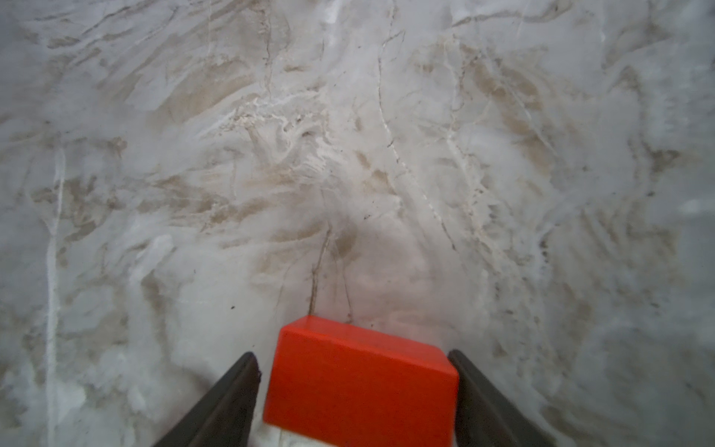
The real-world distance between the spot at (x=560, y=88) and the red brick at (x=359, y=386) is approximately 14.9 cm.
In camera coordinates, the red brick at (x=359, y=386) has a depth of 7.9 cm.
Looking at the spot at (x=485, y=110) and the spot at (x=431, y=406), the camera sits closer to the spot at (x=431, y=406).
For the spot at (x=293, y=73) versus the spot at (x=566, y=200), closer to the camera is the spot at (x=566, y=200).
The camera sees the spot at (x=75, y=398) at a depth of 12.4 cm.
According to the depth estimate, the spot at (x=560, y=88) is 11.8 cm from the camera.
